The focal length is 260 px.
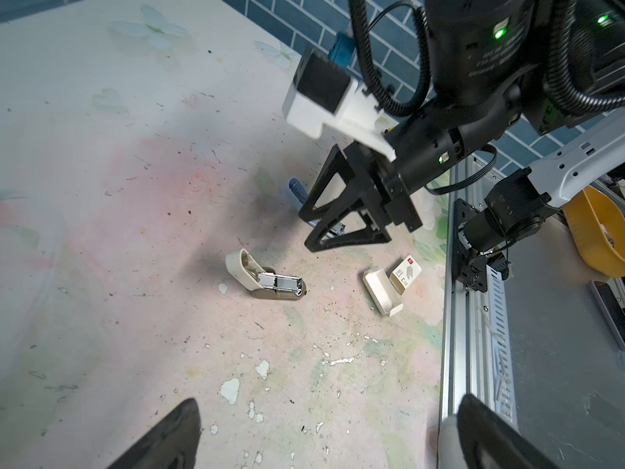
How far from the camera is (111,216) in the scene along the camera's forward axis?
0.30 metres

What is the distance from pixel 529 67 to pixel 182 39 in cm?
53.5

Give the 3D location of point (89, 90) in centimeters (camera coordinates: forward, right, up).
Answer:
(37.4, -28.7, 17.2)

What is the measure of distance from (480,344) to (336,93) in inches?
15.81

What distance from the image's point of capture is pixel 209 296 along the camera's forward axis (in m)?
0.29

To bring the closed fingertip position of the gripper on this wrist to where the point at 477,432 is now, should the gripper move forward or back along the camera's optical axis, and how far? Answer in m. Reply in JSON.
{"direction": "back", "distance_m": 0.018}

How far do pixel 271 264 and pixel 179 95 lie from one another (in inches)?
11.38

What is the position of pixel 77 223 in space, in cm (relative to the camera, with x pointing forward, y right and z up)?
(28.4, -23.8, 1.0)

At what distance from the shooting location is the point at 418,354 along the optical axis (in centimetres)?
34.0

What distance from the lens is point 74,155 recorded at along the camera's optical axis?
0.32 metres

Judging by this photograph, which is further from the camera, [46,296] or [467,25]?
[46,296]

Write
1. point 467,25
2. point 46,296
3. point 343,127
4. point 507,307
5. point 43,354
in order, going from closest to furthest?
1. point 467,25
2. point 343,127
3. point 43,354
4. point 46,296
5. point 507,307

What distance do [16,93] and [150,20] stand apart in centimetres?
25.0

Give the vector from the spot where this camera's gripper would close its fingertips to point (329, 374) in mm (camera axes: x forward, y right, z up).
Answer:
(199, 16, -91)

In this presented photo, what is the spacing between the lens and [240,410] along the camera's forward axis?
9.63 inches

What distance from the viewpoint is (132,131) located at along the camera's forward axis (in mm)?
365

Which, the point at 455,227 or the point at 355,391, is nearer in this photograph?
the point at 355,391

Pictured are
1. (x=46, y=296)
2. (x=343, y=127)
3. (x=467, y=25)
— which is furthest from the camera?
(x=46, y=296)

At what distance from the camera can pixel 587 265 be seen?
0.63m

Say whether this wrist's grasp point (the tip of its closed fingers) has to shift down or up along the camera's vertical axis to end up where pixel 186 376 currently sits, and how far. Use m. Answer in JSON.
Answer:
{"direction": "down", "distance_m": 0.067}

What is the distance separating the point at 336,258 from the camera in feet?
1.22

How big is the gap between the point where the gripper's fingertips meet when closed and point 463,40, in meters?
0.18

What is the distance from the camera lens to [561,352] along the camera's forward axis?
1.451ft

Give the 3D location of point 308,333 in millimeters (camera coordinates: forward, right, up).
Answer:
(303, -5, -111)

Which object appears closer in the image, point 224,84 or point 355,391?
point 355,391

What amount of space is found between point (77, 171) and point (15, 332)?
0.17 meters

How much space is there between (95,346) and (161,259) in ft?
0.30
